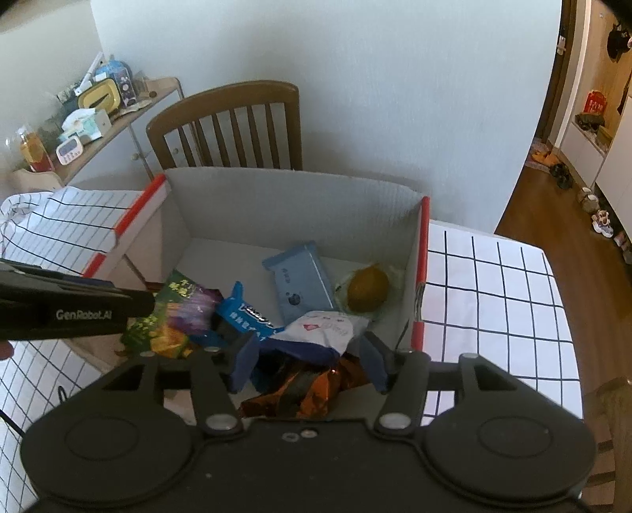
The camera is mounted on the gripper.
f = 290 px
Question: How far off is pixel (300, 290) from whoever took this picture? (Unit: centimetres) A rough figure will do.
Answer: about 29cm

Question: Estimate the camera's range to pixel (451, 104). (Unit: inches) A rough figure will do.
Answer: about 30in

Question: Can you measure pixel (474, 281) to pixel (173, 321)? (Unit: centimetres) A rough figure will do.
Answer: about 31cm

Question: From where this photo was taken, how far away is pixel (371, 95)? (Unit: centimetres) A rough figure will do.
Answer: about 80cm

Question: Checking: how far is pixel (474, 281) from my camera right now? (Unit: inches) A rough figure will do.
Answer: about 12in

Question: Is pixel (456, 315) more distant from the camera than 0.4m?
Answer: nope

